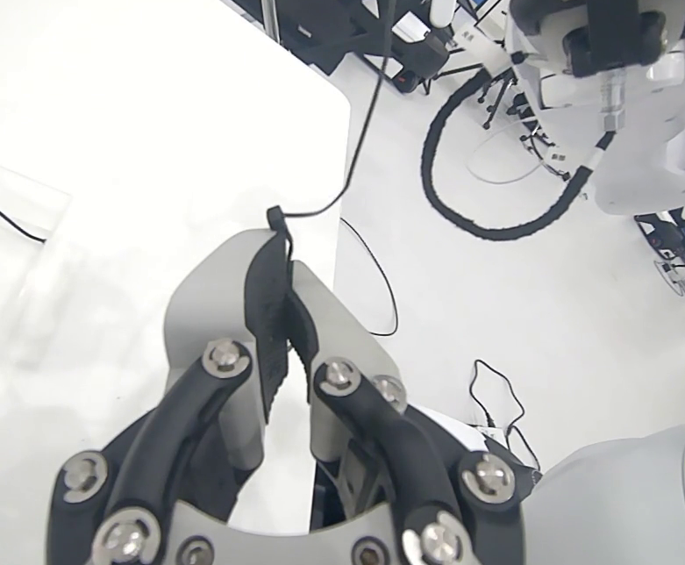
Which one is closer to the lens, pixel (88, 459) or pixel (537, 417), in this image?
Pixel (88, 459)
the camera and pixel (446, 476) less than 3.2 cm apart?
No
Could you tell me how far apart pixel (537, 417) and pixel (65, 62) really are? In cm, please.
202.3 cm
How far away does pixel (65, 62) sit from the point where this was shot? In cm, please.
32.8 cm
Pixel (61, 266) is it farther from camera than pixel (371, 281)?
No
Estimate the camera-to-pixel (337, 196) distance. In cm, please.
49.2 cm
